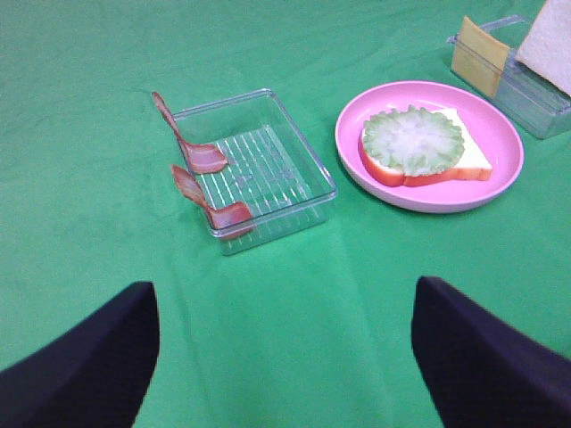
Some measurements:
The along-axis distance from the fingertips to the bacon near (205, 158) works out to 41.6 centimetres.
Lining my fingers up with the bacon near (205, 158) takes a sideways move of 8.9 centimetres left.
